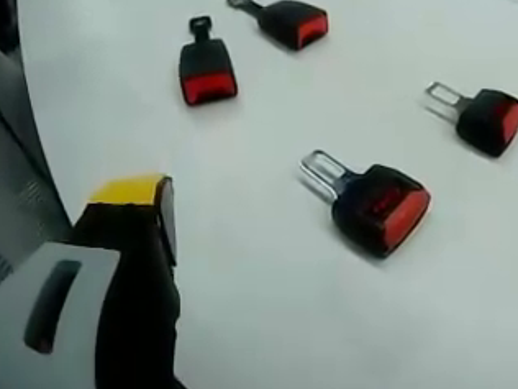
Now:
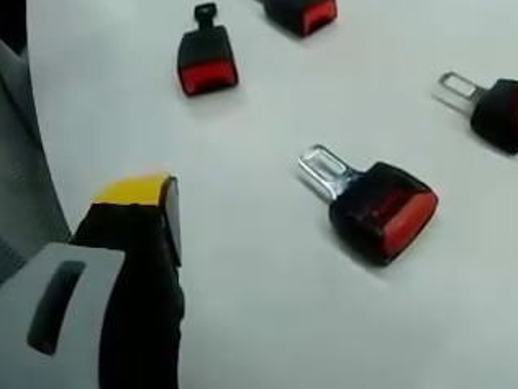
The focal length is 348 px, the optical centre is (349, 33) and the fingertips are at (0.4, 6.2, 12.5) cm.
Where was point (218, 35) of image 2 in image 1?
[217, 48]
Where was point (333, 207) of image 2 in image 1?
[335, 206]
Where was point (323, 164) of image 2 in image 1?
[323, 168]
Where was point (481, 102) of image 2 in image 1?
[466, 110]
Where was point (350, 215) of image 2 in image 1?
[351, 211]
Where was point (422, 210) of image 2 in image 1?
[416, 207]
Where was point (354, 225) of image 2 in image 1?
[356, 221]
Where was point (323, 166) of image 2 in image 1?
[323, 169]
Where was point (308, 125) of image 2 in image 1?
[307, 132]
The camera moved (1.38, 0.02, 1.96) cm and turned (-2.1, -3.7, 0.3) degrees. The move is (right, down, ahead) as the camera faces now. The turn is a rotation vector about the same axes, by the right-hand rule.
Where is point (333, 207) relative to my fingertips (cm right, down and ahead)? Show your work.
Same point in image 1: (335, 206)
Lens distortion: large, but it has little effect on this depth
Without the rotation = (335, 206) rotated by (2.1, 3.7, -0.3) degrees = (358, 190)
Disparity in x = 358 − 333 = 25 px
Pixels from centre = 358 − 349 = 9 px
Depth = (focal length × move right − pixels from centre × move ahead) / disparity = (348 × 1.38 − 9 × 1.96) / 25 = (480.24 − 17.64) / 25 = 462.6 / 25 = 18.5 cm
Right of the camera ≈ -0.9 cm
Down from the camera ≈ 10.2 cm
Offset = (right, down, depth) − fingertips = (-0.9, 10.2, 18.5) − (0.4, 6.2, 12.5) = (-1.3, 4.0, 6.0) cm
Between the fingers? no
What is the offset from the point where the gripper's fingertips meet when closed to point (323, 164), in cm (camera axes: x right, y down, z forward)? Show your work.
Same point in image 1: (323, 168)
Lens distortion: small
Without the rotation = (323, 168) rotated by (2.1, 3.7, -0.3) degrees = (346, 153)
Disparity in x = 346 − 323 = 23 px
Pixels from centre = 346 − 349 = -3 px
Depth = (focal length × move right − pixels from centre × move ahead) / disparity = (348 × 1.38 − (-3) × 1.96) / 23 = (480.24 − (-5.88)) / 23 = 486.12 / 23 = 21.1 cm
Right of the camera ≈ -1.7 cm
Down from the camera ≈ 8.4 cm
Offset = (right, down, depth) − fingertips = (-1.7, 8.4, 21.1) − (0.4, 6.2, 12.5) = (-2.1, 2.2, 8.6) cm
Between the fingers? no
